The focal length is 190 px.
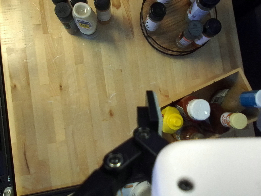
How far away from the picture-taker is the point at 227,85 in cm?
56.5

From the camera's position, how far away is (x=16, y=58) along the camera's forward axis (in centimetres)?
58.1

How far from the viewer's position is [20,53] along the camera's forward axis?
583 millimetres

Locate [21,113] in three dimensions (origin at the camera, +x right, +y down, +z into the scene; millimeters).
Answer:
(-329, 45, 576)

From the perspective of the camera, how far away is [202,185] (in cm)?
7.0

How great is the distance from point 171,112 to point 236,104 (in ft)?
0.515

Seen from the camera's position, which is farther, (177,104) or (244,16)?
(244,16)

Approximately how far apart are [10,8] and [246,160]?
0.726m

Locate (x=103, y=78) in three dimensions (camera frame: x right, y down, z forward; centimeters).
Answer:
(-8.3, -6.2, 59.9)

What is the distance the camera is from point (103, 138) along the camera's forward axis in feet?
1.940

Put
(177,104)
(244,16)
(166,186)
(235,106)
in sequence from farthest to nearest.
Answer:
(244,16)
(177,104)
(235,106)
(166,186)

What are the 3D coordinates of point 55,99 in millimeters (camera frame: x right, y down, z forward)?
(-231, 3, 585)

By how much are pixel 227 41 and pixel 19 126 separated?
28.24 inches

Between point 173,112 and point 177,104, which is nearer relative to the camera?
point 173,112

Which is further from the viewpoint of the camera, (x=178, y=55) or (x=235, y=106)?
(x=178, y=55)

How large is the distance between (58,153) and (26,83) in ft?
0.766

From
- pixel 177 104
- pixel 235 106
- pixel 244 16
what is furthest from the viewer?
pixel 244 16

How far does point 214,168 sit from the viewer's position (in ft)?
0.250

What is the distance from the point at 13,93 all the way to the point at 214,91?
620mm

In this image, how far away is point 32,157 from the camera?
573 mm

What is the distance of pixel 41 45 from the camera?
1.933 ft

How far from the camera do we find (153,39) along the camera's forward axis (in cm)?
59.3

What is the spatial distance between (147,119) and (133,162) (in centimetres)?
3.6
